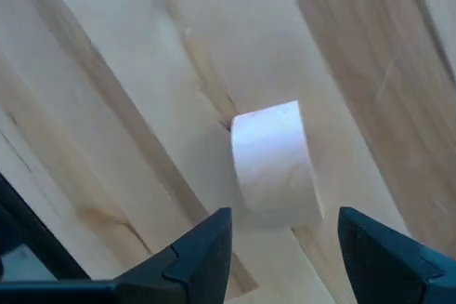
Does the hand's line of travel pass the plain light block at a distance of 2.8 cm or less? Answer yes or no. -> Yes.
